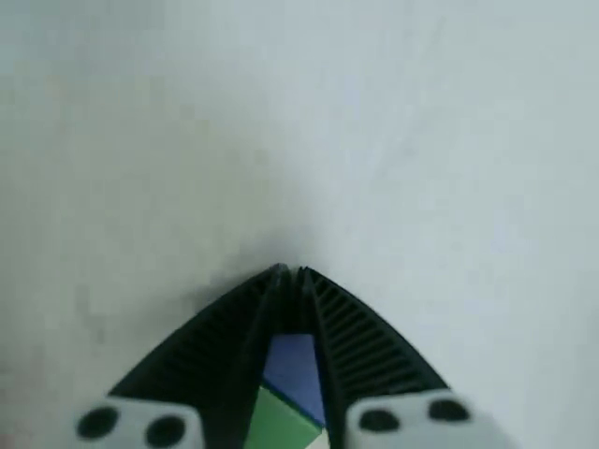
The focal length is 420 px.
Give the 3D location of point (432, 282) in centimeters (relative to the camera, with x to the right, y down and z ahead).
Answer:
(4.5, 2.1, 15.5)

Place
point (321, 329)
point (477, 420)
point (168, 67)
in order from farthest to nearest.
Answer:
point (168, 67), point (321, 329), point (477, 420)

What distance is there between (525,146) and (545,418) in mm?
114

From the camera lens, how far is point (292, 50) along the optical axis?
0.426ft

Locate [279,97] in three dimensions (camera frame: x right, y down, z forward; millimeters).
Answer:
(-10, -40, 132)

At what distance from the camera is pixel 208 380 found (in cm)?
8.7

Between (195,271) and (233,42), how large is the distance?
0.237ft

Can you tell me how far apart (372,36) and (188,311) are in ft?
0.350

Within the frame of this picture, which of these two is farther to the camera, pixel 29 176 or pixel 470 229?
pixel 470 229

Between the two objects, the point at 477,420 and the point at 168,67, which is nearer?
the point at 477,420

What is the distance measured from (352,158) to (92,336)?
0.102 metres

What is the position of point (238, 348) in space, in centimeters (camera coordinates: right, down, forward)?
(-1.6, 2.8, 9.7)

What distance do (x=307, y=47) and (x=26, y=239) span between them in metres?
0.103

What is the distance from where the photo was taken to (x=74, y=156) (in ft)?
0.410

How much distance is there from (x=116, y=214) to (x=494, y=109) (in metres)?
0.129

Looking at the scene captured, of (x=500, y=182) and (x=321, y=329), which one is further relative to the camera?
(x=500, y=182)

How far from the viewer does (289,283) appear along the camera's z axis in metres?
0.138

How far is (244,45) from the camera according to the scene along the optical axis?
127mm

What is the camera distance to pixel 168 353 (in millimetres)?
93

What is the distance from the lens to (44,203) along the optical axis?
126 mm

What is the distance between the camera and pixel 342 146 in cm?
13.9

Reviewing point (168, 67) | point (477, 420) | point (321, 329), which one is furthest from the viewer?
point (168, 67)

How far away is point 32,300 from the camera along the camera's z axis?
13.1 cm
